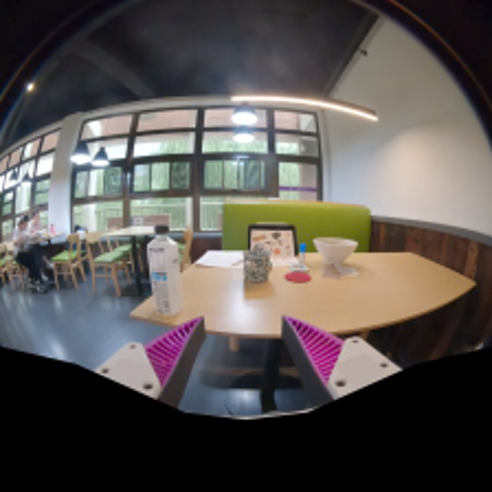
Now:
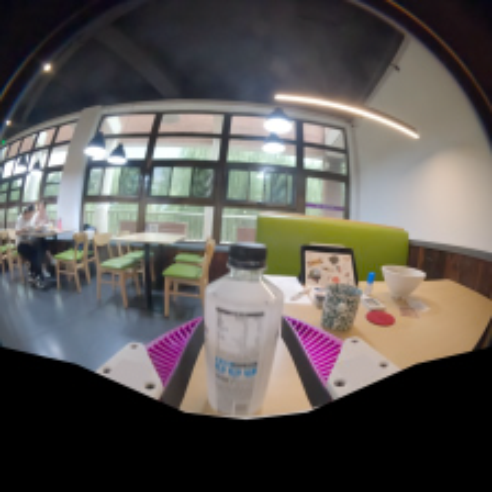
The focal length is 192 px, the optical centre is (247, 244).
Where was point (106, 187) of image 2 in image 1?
[92, 188]
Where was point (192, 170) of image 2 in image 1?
[170, 164]
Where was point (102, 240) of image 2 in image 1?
[93, 238]
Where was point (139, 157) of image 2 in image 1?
[120, 157]
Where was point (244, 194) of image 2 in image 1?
[220, 182]
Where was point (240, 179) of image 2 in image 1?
[215, 168]
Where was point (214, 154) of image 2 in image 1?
[190, 147]
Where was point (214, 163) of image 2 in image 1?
[190, 156]
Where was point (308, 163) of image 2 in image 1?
[280, 149]
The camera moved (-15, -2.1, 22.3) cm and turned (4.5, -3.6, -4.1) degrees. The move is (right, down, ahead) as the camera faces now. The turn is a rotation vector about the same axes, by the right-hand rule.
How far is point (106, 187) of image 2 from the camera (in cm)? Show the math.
Same point in image 1: (92, 188)
Lens distortion: too large to triangulate
Depth by eye ≈ 264.3 cm
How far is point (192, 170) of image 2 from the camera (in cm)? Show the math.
Same point in image 1: (170, 164)
Lens distortion: too large to triangulate
Depth by eye ≈ 303.7 cm
